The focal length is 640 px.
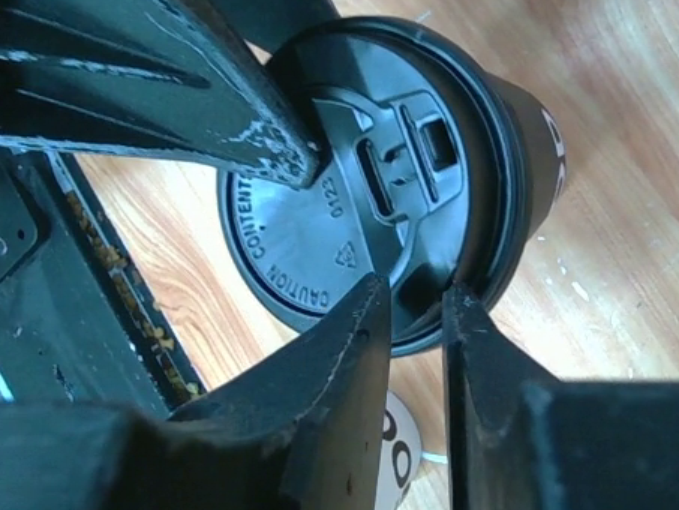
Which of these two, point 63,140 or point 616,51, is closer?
point 63,140

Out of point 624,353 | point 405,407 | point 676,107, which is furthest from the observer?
point 405,407

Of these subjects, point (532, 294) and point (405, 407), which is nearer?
point (532, 294)

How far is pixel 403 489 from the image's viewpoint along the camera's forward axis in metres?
0.286

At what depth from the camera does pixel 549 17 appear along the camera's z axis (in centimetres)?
23.6

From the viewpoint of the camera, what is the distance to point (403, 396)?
30.8 centimetres

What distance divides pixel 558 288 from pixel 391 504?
114 mm

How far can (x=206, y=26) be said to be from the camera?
136mm

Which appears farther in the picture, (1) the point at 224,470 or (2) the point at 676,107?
(2) the point at 676,107

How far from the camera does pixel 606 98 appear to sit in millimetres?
231

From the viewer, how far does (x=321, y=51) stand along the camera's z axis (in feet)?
0.525

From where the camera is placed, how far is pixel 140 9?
137 mm

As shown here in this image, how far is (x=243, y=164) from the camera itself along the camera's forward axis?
0.543 feet

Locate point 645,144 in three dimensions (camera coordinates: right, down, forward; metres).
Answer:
(0.116, -0.042, 0.227)

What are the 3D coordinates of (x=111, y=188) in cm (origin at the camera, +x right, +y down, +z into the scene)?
(-12.6, -3.9, 38.4)

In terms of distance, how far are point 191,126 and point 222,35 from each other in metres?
0.027

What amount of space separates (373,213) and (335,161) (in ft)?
0.056

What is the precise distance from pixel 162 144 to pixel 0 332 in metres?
0.349

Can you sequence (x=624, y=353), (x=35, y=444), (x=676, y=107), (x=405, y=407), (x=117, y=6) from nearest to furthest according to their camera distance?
1. (x=35, y=444)
2. (x=117, y=6)
3. (x=676, y=107)
4. (x=624, y=353)
5. (x=405, y=407)

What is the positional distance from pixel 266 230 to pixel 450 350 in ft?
0.308

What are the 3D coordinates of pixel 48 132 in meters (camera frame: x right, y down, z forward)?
(-0.066, -0.029, 0.158)

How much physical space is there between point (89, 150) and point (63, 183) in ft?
0.918

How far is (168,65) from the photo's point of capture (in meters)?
0.146
